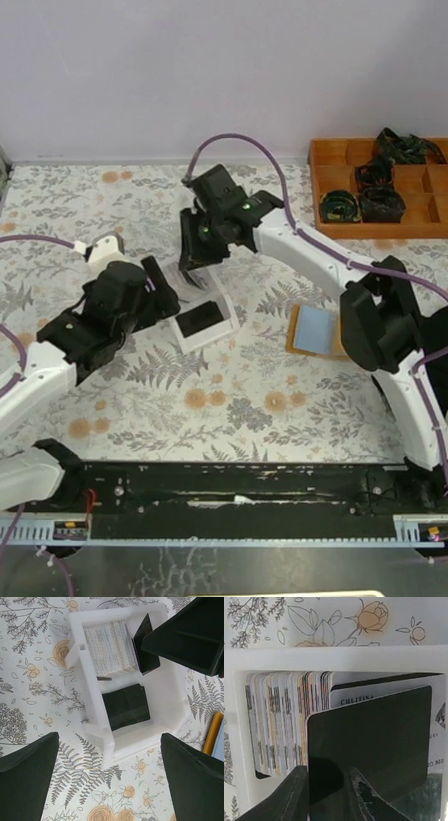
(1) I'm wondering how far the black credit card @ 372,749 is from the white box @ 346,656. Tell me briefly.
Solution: Approximately 4.1 cm.
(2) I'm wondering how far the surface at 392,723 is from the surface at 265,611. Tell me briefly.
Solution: Approximately 14.2 cm.
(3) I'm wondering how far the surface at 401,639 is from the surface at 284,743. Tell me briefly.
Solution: Approximately 9.5 cm.
